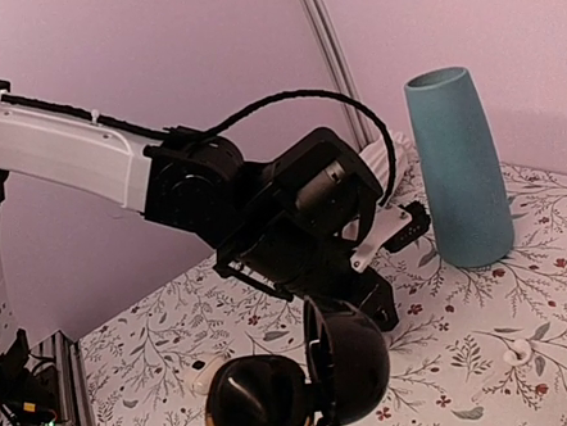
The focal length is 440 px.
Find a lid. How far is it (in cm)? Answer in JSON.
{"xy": [348, 353], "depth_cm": 7.8}
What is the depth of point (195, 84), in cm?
74.9
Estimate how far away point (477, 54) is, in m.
0.56
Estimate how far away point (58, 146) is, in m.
0.32
